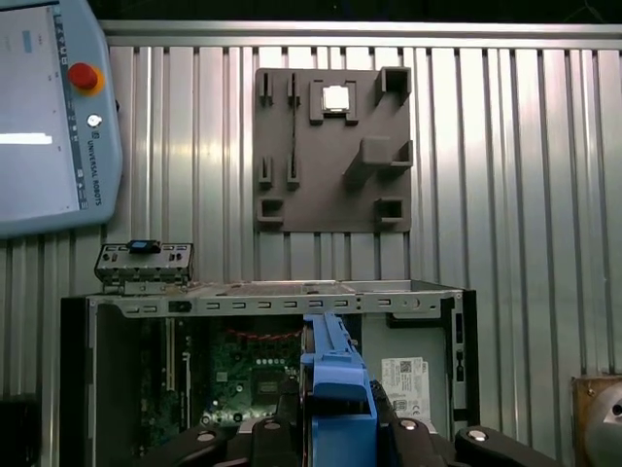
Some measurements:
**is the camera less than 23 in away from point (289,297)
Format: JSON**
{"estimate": true}

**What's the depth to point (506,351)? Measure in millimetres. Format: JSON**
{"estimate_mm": 511}

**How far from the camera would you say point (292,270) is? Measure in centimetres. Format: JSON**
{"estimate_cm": 50.1}

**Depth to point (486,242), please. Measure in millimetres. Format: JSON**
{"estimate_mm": 516}

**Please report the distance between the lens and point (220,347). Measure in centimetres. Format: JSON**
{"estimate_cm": 47.8}

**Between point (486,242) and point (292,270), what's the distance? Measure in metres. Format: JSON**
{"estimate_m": 0.264}

